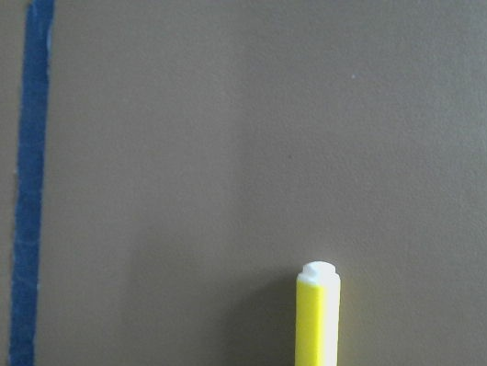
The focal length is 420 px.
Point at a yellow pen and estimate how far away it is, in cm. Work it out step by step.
Position in the image: (316, 360)
Endpoints: (295, 351), (337, 351)
Size in pixels = 337 - 295 = 42 px
Physical size ≈ 1.6 cm
Depth = focal length * physical size / size in pixels = 420 * 1.6 / 42 = 16.0 cm
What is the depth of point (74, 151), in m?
0.158
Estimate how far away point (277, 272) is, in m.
0.164
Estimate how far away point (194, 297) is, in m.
0.164
